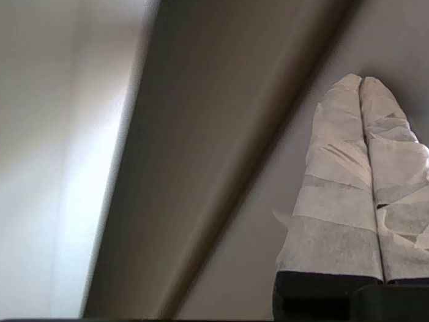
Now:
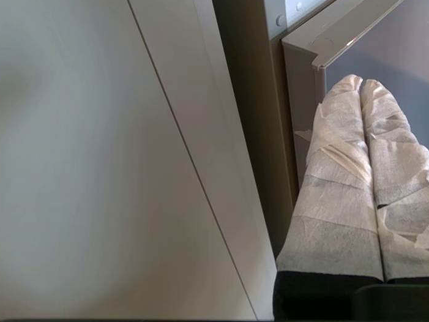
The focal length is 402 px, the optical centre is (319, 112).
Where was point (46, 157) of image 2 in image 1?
out of view
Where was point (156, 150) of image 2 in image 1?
out of view
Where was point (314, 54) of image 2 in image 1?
out of view
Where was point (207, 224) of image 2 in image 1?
out of view
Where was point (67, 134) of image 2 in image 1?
out of view
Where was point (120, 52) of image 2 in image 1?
out of view
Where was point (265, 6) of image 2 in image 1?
out of view
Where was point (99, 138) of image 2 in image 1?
out of view
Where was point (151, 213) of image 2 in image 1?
out of view
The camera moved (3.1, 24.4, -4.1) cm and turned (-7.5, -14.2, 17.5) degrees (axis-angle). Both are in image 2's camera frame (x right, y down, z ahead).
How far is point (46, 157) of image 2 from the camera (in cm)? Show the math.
Match in image 1: out of view, so can't triangulate
Estimated depth ≈ 25.8 cm
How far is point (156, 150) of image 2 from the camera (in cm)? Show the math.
Match in image 1: out of view, so can't triangulate
Estimated depth ≈ 33.5 cm
